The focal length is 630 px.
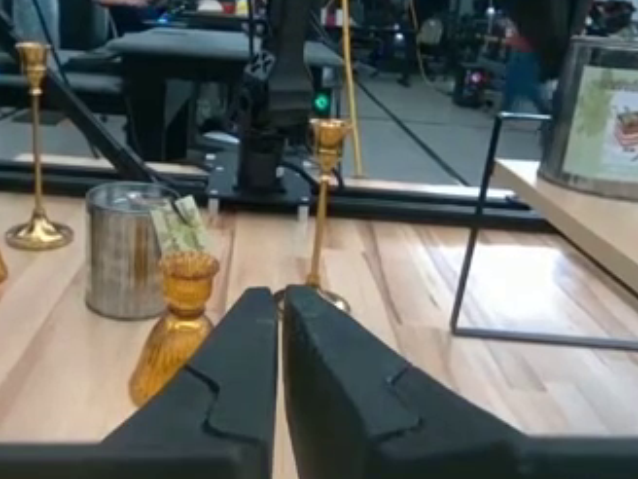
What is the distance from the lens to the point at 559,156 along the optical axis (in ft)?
1.44

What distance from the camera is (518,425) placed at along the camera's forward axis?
435 mm

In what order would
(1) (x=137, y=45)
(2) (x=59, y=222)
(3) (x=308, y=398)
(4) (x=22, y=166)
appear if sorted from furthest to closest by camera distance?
1. (1) (x=137, y=45)
2. (4) (x=22, y=166)
3. (2) (x=59, y=222)
4. (3) (x=308, y=398)

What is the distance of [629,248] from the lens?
0.33m

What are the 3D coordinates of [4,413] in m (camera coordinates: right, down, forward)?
(-0.190, 0.106, 0.363)

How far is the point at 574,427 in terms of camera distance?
17.31 inches

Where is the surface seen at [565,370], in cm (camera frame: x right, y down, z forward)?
(18.0, 9.7, 50.7)

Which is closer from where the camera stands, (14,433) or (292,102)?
(14,433)

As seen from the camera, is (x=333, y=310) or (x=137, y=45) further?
(x=137, y=45)

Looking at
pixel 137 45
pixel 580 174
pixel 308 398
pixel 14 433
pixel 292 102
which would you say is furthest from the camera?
pixel 137 45

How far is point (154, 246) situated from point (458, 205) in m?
0.47

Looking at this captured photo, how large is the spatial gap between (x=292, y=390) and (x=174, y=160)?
1.25 metres

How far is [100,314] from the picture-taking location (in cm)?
49.0

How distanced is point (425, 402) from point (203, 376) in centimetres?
2.4

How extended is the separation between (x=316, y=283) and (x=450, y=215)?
271mm

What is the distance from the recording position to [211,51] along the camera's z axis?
116.0 cm

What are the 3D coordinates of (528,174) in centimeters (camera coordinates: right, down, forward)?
(13.8, -4.5, 44.9)

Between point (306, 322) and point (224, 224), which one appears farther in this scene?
point (224, 224)

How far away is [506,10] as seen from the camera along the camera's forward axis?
0.46m

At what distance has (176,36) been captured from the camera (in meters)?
1.29

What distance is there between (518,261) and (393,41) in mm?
5256

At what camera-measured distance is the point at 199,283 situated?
0.37 metres

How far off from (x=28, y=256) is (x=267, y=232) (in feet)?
0.84
